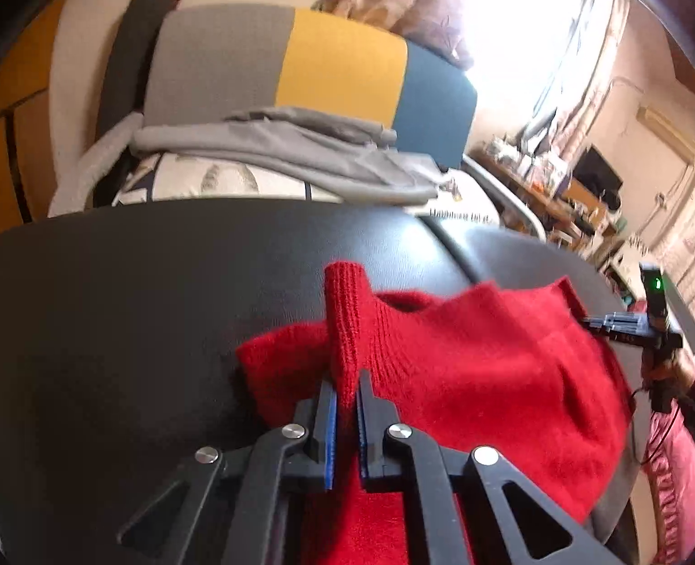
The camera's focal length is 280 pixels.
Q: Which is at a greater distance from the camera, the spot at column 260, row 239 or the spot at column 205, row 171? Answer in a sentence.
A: Checking the spot at column 260, row 239 against the spot at column 205, row 171, the farther from the camera turns out to be the spot at column 205, row 171.
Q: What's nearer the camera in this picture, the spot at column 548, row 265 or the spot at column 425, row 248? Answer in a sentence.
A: Comparing the spot at column 548, row 265 with the spot at column 425, row 248, the nearer to the camera is the spot at column 425, row 248.
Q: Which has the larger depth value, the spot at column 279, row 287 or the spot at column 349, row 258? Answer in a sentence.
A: Comparing how far the spot at column 279, row 287 and the spot at column 349, row 258 are from the camera, the farther is the spot at column 349, row 258.
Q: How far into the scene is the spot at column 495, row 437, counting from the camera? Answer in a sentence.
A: Measured from the camera, the spot at column 495, row 437 is 134mm away.
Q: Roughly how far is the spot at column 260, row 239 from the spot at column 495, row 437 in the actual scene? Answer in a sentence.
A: The real-world distance between the spot at column 260, row 239 and the spot at column 495, row 437 is approximately 260mm.
